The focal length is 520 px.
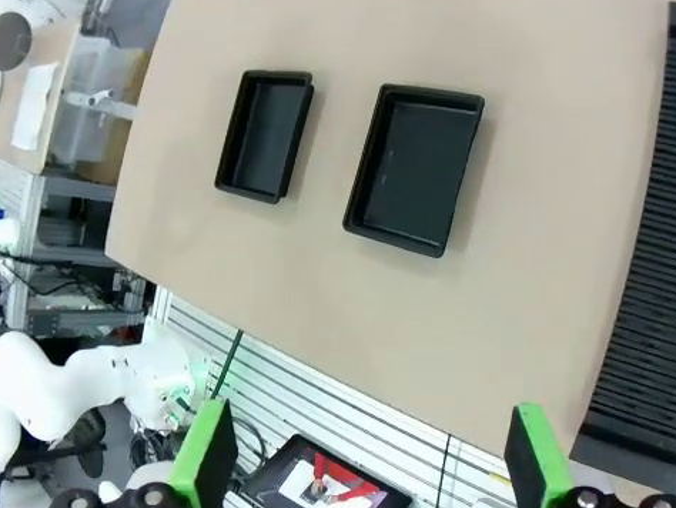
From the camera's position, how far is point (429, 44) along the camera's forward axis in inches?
23.93

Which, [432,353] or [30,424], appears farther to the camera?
[30,424]

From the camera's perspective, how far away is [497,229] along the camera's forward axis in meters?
0.55

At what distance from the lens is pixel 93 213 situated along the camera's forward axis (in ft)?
7.65

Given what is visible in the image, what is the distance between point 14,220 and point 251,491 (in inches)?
60.35

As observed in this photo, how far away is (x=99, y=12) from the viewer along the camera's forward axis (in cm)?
293.4

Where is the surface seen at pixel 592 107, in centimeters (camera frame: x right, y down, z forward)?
(27.4, -16.1, 49.0)

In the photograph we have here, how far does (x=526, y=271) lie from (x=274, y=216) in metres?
0.37

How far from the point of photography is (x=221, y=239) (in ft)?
2.62

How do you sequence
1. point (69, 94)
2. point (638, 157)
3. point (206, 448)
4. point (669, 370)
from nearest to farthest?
point (206, 448)
point (669, 370)
point (638, 157)
point (69, 94)

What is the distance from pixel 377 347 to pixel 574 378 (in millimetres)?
245

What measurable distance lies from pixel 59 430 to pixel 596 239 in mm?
829

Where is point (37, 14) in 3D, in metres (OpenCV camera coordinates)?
(-1.996, -1.586, 2.704)

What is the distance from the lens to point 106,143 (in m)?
2.03

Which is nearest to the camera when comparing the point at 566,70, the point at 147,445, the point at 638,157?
the point at 638,157

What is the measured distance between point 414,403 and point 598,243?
0.936 ft

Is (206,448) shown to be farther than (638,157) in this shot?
No

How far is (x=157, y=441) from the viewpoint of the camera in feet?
3.48

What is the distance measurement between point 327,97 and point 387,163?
146 millimetres

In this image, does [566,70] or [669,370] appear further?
[566,70]

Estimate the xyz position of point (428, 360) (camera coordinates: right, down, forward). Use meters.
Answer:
(0.107, 0.126, 0.588)

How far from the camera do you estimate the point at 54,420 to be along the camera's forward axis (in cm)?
71.9

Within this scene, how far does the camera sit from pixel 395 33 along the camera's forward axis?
0.64 metres
